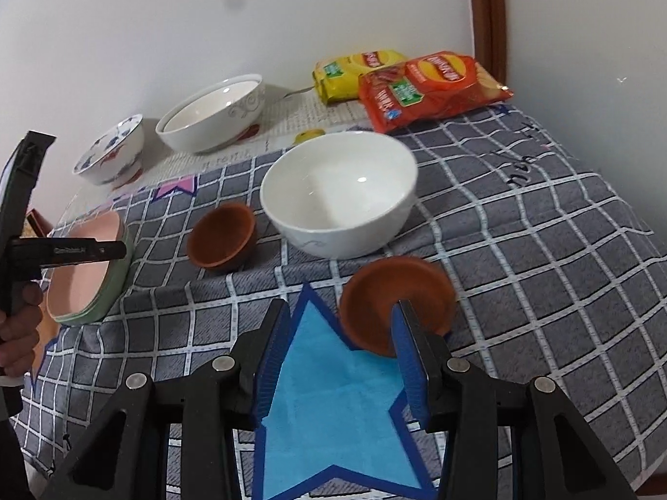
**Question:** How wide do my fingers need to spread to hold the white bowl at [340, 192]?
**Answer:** Approx. 116 millimeters.

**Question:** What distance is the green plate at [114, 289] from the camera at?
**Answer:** Approx. 243 millimeters.

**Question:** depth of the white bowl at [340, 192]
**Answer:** Approx. 269 millimeters.

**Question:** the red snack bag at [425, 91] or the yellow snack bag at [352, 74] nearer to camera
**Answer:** The red snack bag.

